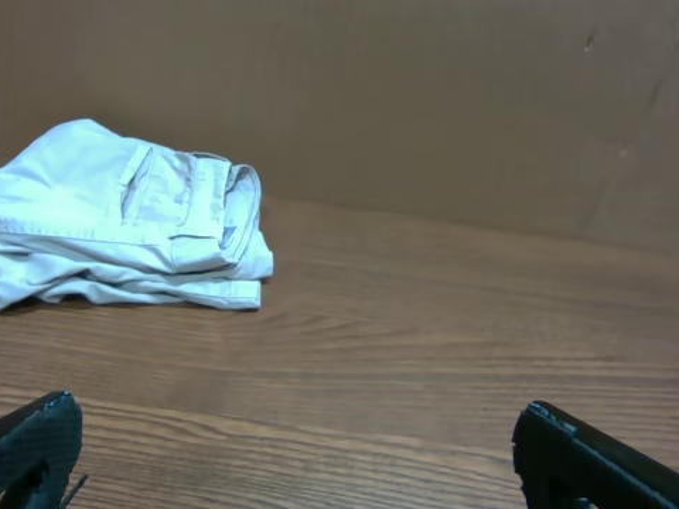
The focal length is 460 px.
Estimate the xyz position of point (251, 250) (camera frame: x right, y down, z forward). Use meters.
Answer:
(-0.085, -0.003, 0.436)

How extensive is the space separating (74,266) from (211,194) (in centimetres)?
16.6

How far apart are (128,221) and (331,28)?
299 millimetres

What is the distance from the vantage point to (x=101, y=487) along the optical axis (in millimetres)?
235

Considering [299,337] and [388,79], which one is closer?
[299,337]

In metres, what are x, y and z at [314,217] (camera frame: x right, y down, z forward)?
(-0.032, -0.046, 0.574)

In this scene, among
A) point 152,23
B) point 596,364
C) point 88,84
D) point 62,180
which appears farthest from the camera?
point 88,84

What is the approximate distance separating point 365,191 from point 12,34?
45.7 cm

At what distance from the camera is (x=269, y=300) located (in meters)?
0.41

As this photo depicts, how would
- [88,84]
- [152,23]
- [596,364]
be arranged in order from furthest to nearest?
[88,84]
[152,23]
[596,364]

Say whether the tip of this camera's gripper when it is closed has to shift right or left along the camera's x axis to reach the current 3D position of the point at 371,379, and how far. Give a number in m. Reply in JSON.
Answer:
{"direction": "right", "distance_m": 0.032}

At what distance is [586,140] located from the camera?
1.917 feet

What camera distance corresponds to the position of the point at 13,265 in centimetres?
34.0

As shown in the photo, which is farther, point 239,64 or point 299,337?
point 239,64

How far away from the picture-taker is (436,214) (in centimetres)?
63.2

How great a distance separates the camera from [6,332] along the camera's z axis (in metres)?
0.31

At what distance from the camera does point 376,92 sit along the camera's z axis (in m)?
0.54

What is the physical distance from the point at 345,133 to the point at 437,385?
0.33 m

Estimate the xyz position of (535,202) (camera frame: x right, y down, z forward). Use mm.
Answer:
(256, -68, 628)

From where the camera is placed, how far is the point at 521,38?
518 millimetres

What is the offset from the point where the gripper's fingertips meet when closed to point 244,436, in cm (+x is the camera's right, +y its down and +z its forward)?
(-5.1, 7.9, 18.7)

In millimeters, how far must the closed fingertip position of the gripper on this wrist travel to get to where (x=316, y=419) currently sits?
223

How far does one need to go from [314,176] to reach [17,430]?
1.782ft

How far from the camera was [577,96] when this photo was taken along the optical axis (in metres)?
0.56

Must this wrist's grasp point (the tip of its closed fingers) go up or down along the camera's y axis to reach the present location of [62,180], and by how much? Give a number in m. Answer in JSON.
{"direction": "up", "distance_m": 0.112}

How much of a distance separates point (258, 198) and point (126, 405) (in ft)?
0.94

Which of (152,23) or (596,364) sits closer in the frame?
(596,364)
